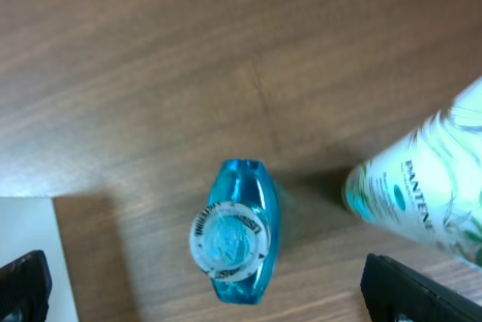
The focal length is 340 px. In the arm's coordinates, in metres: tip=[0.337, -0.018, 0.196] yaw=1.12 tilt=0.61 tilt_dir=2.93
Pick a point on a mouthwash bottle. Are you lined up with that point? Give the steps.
Mouthwash bottle: at (234, 233)
Where the gripper would land if lowered vertically: (229, 250)
Error right in the picture ≈ 0.002 m
Error up in the picture ≈ 0.007 m
Picture right, in the arm's axes = (cos(yaw), sin(yaw)) = (cos(1.12), sin(1.12)) = (0.436, 0.900)
Picture up, in the arm's axes = (-sin(yaw), cos(yaw)) = (-0.900, 0.436)
Move = error right × picture right + error up × picture up = 0.002 × (0.436, 0.900) + 0.007 × (-0.900, 0.436) = (-0.005, 0.005) m
Goal = tip + move = (0.337, -0.018) + (-0.005, 0.005) = (0.332, -0.013) m
Length of the move = √((-0.005)² + 0.005²) = 0.007 m
Lined up (within 0.02 m)? 0.007 < 0.02, so yes
